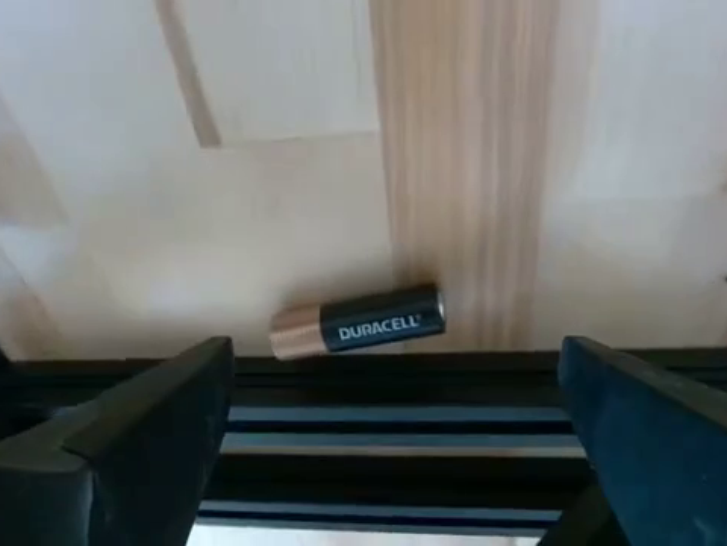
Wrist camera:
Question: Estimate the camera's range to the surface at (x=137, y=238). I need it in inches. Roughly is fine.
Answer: 5

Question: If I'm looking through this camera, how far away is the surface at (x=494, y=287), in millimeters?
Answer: 133

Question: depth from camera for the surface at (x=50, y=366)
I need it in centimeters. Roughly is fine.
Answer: 17

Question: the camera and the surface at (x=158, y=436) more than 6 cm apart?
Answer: yes

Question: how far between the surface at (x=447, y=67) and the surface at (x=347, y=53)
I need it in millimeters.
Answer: 20

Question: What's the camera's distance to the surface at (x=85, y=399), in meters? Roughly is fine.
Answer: 0.16

